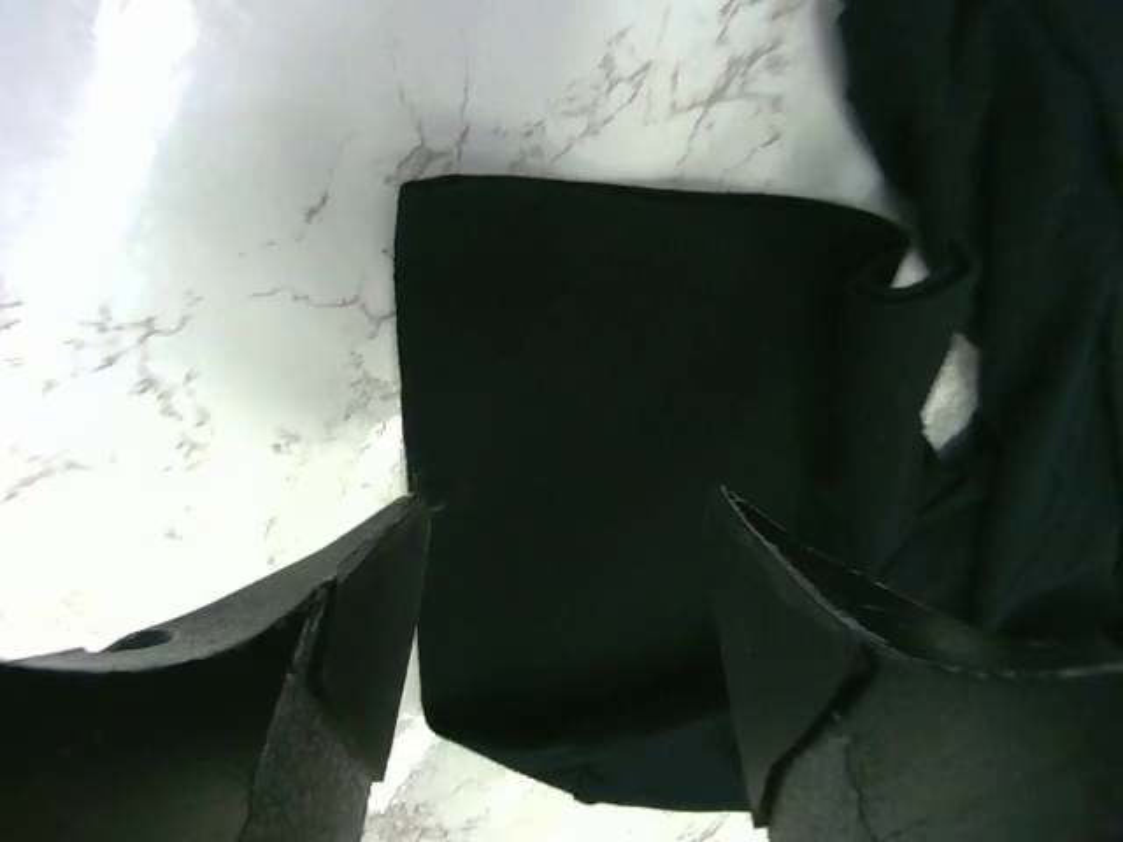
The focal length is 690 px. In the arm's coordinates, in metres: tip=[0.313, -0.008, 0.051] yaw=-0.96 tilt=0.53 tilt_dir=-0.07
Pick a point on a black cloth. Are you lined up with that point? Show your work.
Black cloth: pixel (988, 100)
Where the gripper would land: (518, 438)
Offset right in the picture ≈ 0.111 m
Offset up in the picture ≈ 0.078 m
Picture right, in the arm's axes = (cos(yaw), sin(yaw)) = (cos(-0.96), sin(-0.96)) = (0.574, -0.819)
Picture up, in the arm's axes = (-sin(yaw), cos(yaw)) = (0.819, 0.574)
Move = offset right * picture right + offset up * picture up = 0.111 * (0.574, -0.819) + 0.078 * (0.819, 0.574) = (0.128, -0.046) m
New position = tip + move = (0.313, -0.008) + (0.128, -0.046) = (0.441, -0.054) m
Length of the move = sqrt(0.128^2 + (-0.046)^2) = 0.136 m
Lined up (within 0.02 m)? 0.136 >= 0.02, so no
